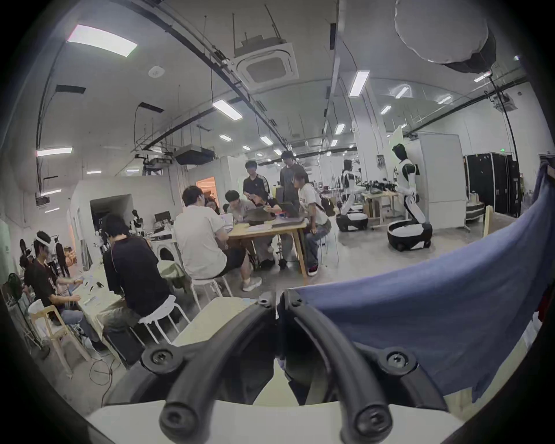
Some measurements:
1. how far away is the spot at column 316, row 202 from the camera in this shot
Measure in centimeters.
I'd say 203.3 cm.
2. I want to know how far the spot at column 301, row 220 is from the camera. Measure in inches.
The spot at column 301, row 220 sits about 63.5 in away.
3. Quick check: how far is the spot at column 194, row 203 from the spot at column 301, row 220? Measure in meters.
roughly 1.037 m
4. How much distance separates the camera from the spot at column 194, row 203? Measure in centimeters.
Roughly 140.1 cm.
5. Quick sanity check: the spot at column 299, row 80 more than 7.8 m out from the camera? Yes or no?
no
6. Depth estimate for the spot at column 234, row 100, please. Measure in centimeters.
Its depth is about 327.9 cm.
